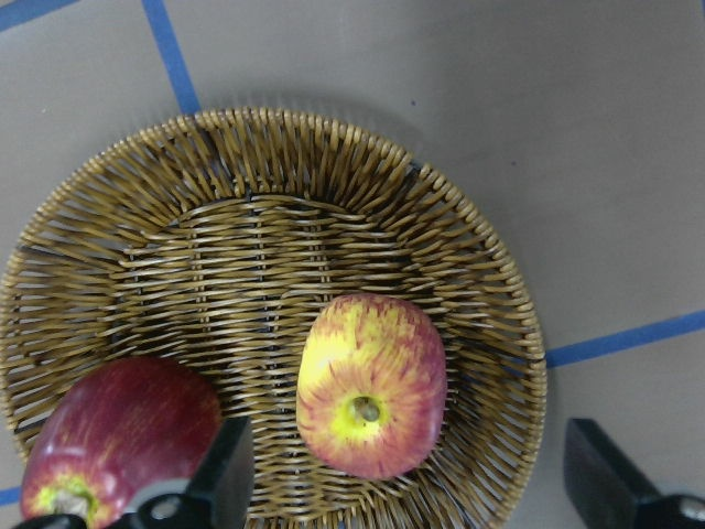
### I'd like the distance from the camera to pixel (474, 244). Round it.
23 cm

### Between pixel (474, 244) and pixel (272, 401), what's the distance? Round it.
14 cm

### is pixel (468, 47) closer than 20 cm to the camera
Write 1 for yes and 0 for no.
0

